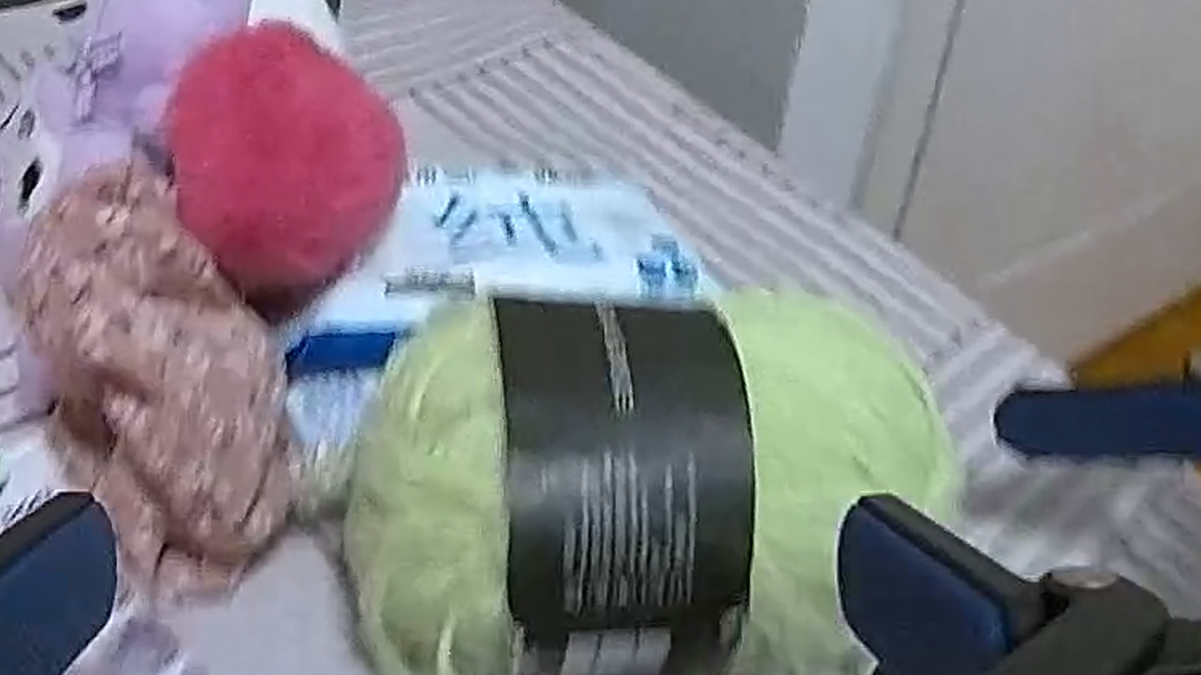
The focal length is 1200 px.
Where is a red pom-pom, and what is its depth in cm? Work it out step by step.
Location: (283, 163)
Edges: (188, 64), (362, 250)
Span in the image = √((362 − 188)² + (250 − 64)²) = 255 px
Actual span ≈ 5.4 cm
Distance from the camera = focal length × actual span ÷ span in the image = 1200 × 5.4 ÷ 255 = 25.4 cm
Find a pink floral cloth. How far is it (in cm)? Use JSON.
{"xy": [163, 387], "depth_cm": 21.2}
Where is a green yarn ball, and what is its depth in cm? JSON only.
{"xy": [643, 483], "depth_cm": 19.1}
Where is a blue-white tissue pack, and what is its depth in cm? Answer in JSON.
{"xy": [531, 235], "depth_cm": 30.0}
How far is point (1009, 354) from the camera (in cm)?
31.9
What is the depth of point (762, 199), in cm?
37.4
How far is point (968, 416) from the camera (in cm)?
29.7
